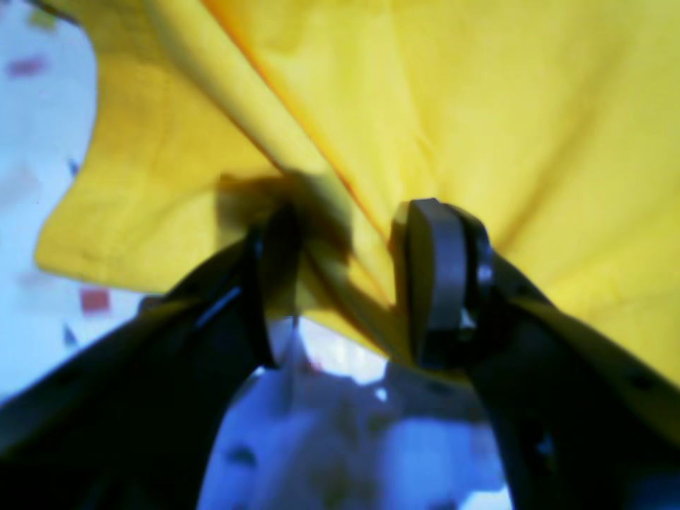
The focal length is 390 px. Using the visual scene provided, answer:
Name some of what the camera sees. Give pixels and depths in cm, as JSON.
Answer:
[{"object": "T-shirt", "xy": [575, 105], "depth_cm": 11.5}]

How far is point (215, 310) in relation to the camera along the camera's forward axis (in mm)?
81

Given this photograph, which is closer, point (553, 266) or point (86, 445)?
point (86, 445)

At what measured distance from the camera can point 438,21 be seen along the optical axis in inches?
4.54

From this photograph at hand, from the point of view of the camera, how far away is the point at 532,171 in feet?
0.379

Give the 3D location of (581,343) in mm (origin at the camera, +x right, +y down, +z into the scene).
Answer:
(41, 15, 62)

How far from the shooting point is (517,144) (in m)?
0.117

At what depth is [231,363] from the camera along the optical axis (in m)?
0.087

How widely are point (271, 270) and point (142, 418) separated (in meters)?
0.042

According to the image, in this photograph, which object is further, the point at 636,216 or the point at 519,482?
the point at 636,216

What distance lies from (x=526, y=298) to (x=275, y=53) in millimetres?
95

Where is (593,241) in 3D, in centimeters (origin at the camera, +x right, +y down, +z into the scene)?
(7.6, -0.4, 11.0)

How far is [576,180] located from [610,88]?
0.099 ft

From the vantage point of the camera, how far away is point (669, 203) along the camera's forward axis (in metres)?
0.111

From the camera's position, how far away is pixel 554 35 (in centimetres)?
11.3

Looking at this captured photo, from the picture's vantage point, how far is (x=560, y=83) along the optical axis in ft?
0.377

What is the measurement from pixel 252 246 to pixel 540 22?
0.354 feet
